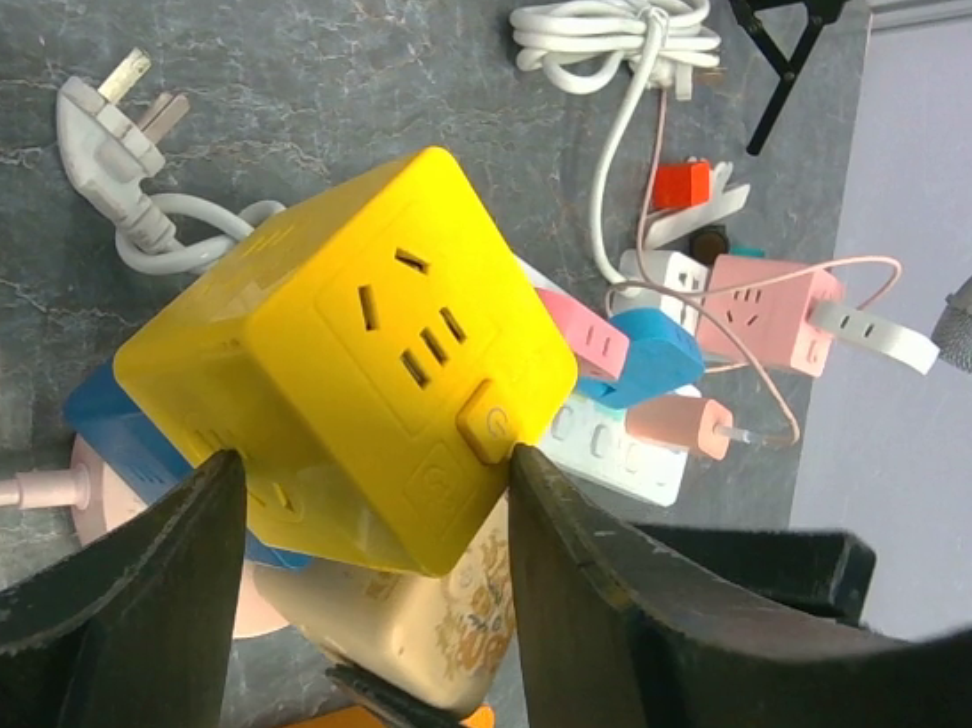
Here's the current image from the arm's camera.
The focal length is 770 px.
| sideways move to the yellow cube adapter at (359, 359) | left 1 mm |
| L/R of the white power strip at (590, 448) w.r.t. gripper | right |
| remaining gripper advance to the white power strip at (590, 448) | 144 mm |
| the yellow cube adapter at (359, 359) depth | 123 mm |
